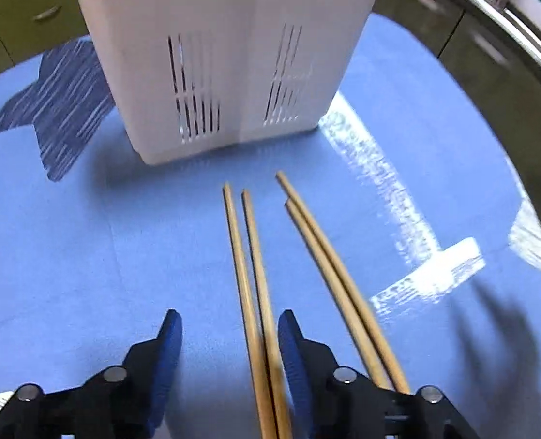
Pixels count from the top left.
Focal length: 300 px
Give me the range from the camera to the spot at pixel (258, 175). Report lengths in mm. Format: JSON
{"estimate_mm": 194}
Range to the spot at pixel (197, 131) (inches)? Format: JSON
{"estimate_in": 6.7}
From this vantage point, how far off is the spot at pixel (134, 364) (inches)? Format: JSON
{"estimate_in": 3.0}
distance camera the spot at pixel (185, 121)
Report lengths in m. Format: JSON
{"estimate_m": 0.157}
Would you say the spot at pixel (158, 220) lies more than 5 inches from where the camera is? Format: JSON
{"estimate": true}
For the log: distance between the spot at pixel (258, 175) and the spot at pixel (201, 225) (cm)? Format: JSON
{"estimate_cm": 5.0}
